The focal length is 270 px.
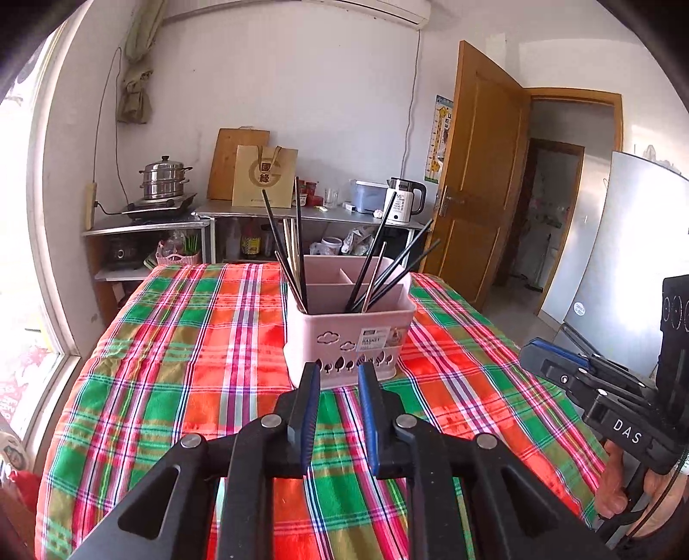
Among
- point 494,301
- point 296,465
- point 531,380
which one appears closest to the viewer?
point 296,465

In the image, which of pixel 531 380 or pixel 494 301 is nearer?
pixel 531 380

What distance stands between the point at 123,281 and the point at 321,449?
4.767 ft

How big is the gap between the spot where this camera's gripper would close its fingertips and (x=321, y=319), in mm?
141

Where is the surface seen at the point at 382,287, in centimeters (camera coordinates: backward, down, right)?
(-28.3, -1.5, 4.4)

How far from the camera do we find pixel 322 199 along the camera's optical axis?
4.843ft

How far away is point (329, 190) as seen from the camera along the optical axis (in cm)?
143.2

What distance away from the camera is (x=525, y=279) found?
3124mm

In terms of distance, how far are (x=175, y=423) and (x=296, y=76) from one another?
173.4 centimetres

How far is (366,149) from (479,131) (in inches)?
28.15

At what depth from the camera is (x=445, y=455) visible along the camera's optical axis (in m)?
0.061

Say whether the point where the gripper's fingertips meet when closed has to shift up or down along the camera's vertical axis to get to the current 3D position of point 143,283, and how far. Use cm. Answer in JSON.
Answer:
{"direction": "up", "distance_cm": 7.5}

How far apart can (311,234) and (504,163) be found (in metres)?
1.383

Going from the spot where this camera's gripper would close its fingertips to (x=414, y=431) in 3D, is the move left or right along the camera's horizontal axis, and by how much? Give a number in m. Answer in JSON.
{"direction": "right", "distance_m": 0.022}

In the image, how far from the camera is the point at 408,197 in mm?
1226

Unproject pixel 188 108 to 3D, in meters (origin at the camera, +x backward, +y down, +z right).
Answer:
(-1.046, -1.134, -0.899)

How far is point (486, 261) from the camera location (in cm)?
169.1

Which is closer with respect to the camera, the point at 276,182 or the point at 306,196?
the point at 276,182

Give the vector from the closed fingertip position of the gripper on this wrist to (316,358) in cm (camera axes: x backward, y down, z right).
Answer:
(-16.6, 2.9, -2.8)

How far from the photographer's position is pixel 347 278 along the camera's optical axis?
0.332 meters

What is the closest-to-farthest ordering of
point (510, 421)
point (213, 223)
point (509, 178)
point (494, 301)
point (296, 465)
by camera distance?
point (296, 465) → point (510, 421) → point (213, 223) → point (509, 178) → point (494, 301)

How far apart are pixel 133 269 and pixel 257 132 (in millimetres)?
1012

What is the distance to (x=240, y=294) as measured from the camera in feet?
1.604

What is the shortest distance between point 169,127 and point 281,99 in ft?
2.301

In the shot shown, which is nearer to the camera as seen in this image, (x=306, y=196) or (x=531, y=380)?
(x=531, y=380)

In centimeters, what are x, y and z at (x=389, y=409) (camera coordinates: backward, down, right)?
(-8.8, 3.8, 1.7)

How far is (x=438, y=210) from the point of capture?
1.323 meters
